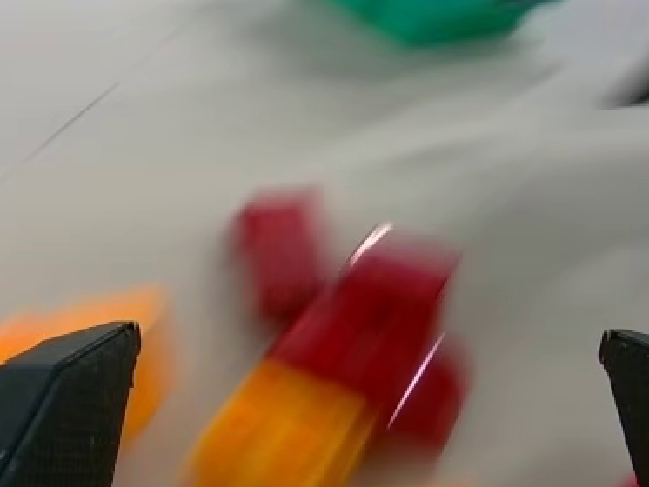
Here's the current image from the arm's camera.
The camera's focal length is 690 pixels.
**Question:** Point [272, 404] or point [246, 199]: which one is farther away from the camera?
**Answer:** Point [246, 199]

**Question:** Tell me how far into the scene point [301, 334] sits, measured from the camera.
**Answer:** 19.9 cm

**Question:** What is the true 3D distance from point [314, 460] to point [23, 449]?
**Answer:** 10.7 cm

**Question:** What's the camera depth reading for point [451, 381]?
**Answer:** 19.7 cm

**Question:** Estimate the distance from the camera to point [23, 449].
**Answer:** 6.3 cm

**Question:** Estimate the distance that separates point [272, 404] and point [246, 199].
**Answer:** 13.2 cm

**Question:** Relative to point [58, 360], how far back does point [314, 460] sit?
**Answer:** 8.4 cm

**Question:** I'd like to know the distance between point [58, 360] and point [451, 381].
**Answer:** 14.0 cm

